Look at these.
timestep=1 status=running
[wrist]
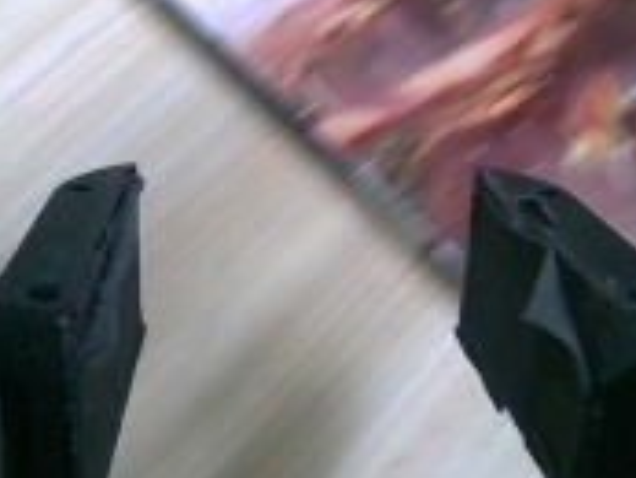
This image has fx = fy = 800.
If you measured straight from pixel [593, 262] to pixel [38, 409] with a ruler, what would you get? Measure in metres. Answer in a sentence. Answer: The estimated distance from pixel [38, 409] to pixel [593, 262] is 0.054 meters.
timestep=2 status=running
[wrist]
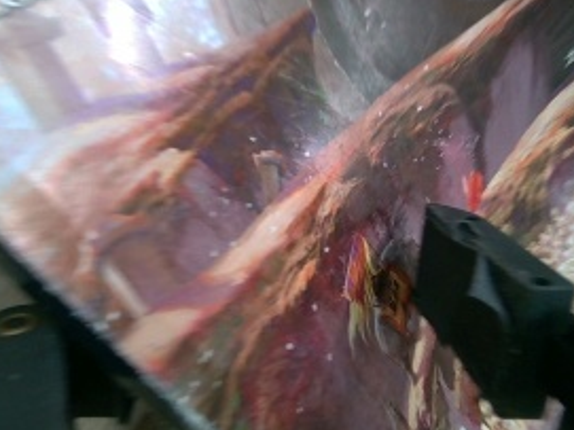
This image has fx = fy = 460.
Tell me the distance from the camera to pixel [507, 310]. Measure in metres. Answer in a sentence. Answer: The distance from the camera to pixel [507, 310] is 0.068 meters.
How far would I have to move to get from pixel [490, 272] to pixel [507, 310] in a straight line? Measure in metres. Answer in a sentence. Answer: From pixel [490, 272] to pixel [507, 310] it is 0.006 meters.
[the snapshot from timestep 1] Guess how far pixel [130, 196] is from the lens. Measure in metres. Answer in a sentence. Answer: The camera's distance to pixel [130, 196] comes out to 0.092 meters.
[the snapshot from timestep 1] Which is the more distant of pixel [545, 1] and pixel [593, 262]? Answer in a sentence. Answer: Of pixel [545, 1] and pixel [593, 262], the camera is farther from pixel [545, 1].
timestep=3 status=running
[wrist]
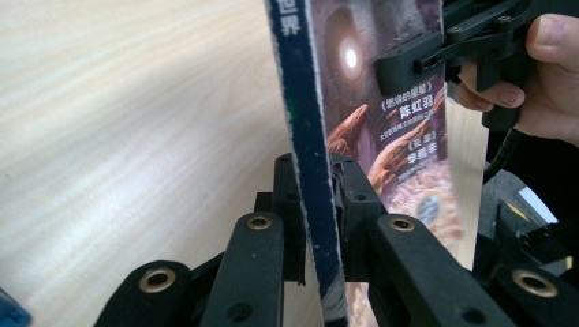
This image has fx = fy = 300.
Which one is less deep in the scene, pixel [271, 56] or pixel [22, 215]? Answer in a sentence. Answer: Weighing pixel [271, 56] against pixel [22, 215] for camera distance, the nearer is pixel [22, 215].
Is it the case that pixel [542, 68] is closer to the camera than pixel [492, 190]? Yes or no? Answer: Yes.
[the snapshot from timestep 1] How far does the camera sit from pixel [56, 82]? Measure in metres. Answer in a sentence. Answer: The range from the camera to pixel [56, 82] is 0.137 meters.
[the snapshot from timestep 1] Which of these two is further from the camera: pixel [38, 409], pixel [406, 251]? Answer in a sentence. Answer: Between pixel [38, 409] and pixel [406, 251], the greater distance from the camera belongs to pixel [406, 251].
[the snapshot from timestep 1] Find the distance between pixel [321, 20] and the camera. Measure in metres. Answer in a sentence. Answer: Pixel [321, 20] has a depth from the camera of 0.149 meters.
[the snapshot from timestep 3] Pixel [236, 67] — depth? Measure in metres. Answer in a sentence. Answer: The camera sees pixel [236, 67] at a depth of 0.306 meters.
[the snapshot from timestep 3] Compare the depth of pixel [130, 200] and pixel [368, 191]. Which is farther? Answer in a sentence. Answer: Out of pixel [130, 200] and pixel [368, 191], the one further from the camera is pixel [130, 200].
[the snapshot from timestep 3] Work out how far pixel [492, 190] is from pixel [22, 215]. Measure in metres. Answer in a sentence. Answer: A straight line from pixel [492, 190] to pixel [22, 215] would be 1.657 meters long.
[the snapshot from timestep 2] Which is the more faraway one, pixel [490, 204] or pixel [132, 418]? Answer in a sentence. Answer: Of pixel [490, 204] and pixel [132, 418], the one sitting further away is pixel [490, 204].
